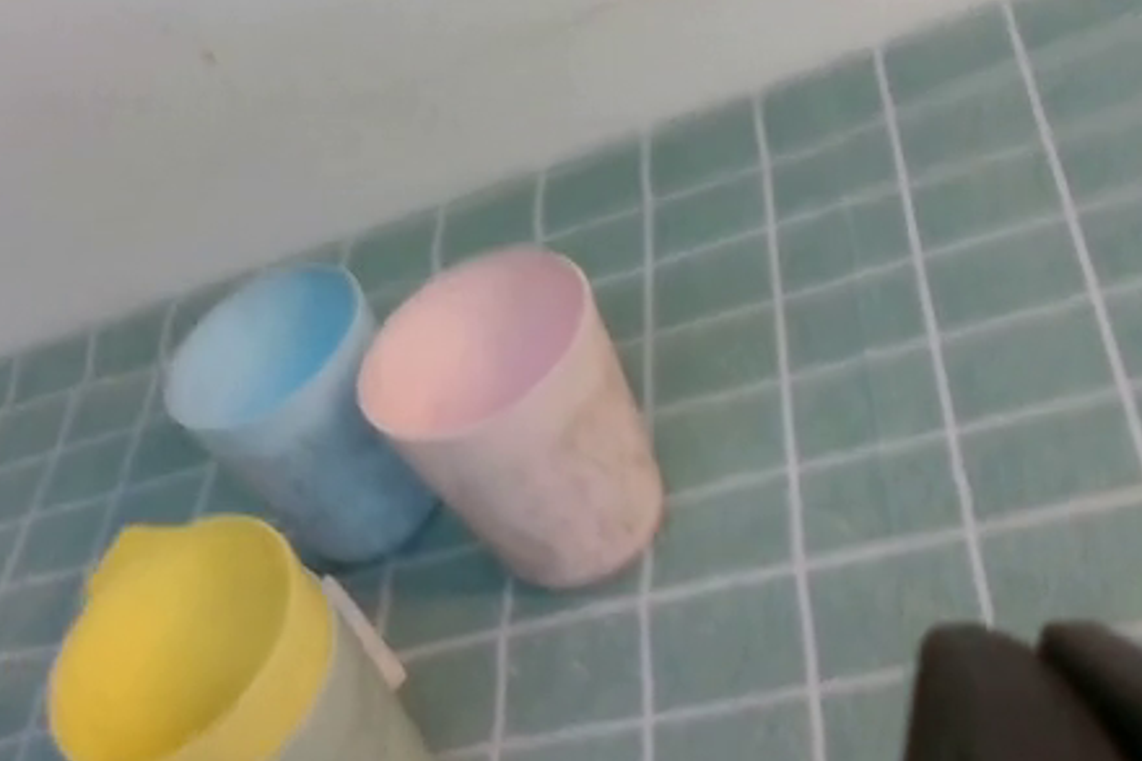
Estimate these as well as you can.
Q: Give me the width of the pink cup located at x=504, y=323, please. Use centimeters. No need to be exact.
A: 6 centimeters
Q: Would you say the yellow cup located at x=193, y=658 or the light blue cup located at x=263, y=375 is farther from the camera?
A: the light blue cup
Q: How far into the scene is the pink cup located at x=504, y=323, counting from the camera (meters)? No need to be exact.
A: 0.49 meters
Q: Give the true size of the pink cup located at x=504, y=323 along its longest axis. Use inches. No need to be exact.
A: 4 inches
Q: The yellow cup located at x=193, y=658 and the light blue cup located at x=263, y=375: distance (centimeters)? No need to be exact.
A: 12 centimeters
